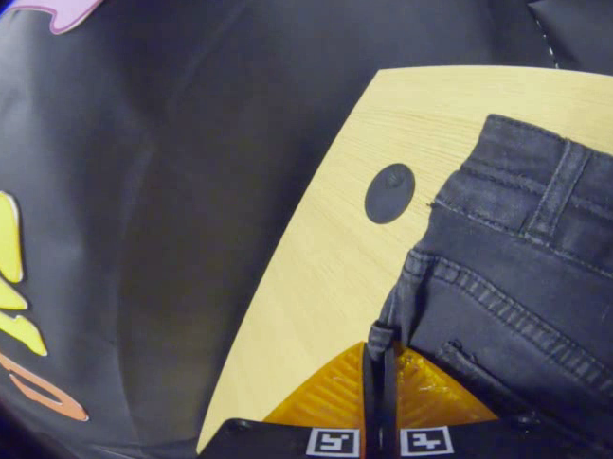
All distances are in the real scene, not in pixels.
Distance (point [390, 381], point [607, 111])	8 in.
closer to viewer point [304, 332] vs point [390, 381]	Point [390, 381].
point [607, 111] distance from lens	4 in.
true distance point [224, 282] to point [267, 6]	16 in.
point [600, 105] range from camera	4 in.
